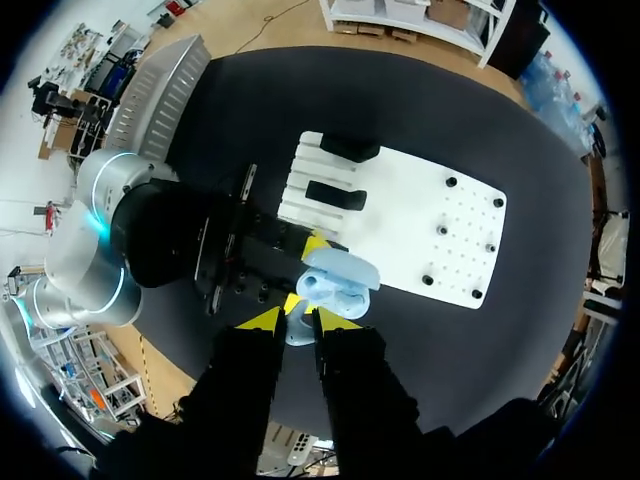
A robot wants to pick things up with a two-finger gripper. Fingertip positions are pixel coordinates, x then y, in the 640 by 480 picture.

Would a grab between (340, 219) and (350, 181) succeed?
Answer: No

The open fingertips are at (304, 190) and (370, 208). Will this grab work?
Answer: Yes

